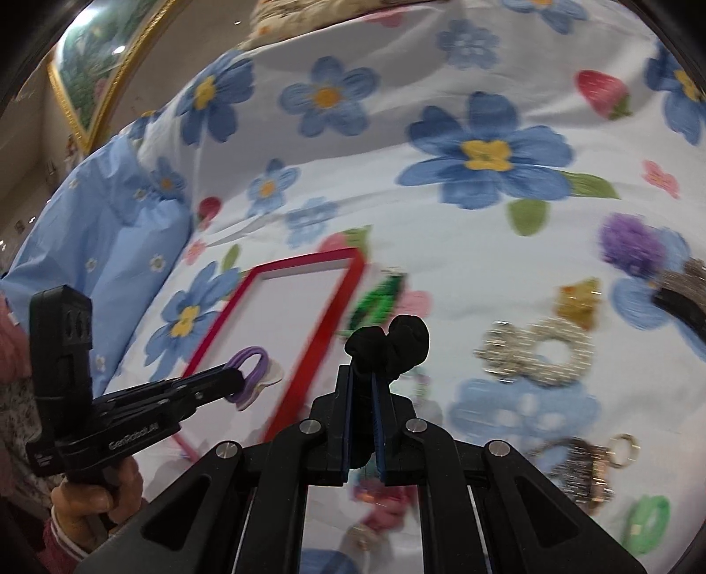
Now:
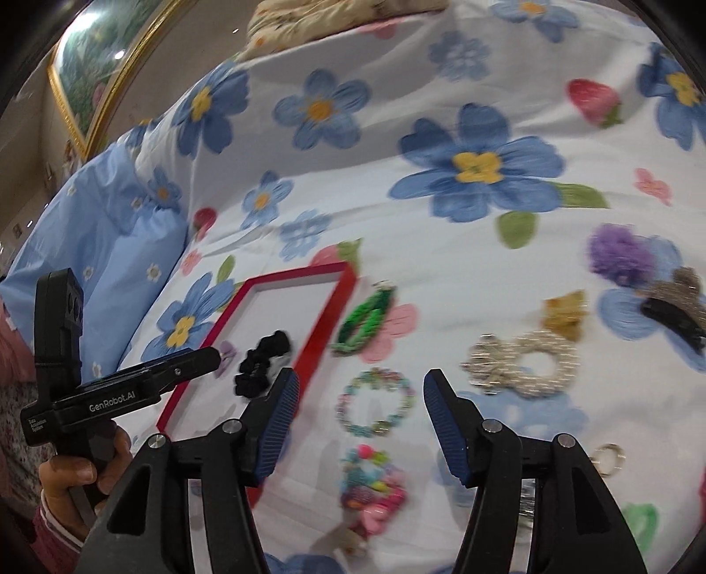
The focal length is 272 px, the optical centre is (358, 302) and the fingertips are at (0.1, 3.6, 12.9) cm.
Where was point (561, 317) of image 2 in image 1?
[575, 305]
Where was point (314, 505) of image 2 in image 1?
[326, 499]
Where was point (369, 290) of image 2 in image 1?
[378, 276]
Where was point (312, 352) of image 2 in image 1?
[321, 339]
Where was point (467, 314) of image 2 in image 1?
[480, 301]
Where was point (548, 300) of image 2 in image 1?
[561, 287]
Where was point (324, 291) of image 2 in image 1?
[333, 277]
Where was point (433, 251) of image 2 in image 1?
[444, 237]
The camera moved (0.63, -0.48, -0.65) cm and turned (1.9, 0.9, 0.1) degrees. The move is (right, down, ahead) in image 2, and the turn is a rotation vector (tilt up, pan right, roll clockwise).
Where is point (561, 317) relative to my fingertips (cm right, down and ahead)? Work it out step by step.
In image 1: (575, 305)
Lens distortion: too large to triangulate
Depth by eye ≈ 16.7 cm
Right of the camera ≈ 15.7 cm
Down from the camera ≈ 1.1 cm
Offset = (right, down, depth) - fingertips = (15.7, 1.1, 16.7) - (0.1, 3.6, 12.9) = (15.6, -2.5, 3.8) cm
Is that point where the fingertips would close? no
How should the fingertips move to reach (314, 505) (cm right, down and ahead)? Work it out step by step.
In image 1: (326, 499)
Lens distortion: too large to triangulate
Depth by eye ≈ 16.5 cm
Right of the camera ≈ -3.4 cm
Down from the camera ≈ 15.6 cm
Offset = (right, down, depth) - fingertips = (-3.4, 15.6, 16.5) - (0.1, 3.6, 12.9) = (-3.5, 12.0, 3.6) cm
Is that point where the fingertips would close? no
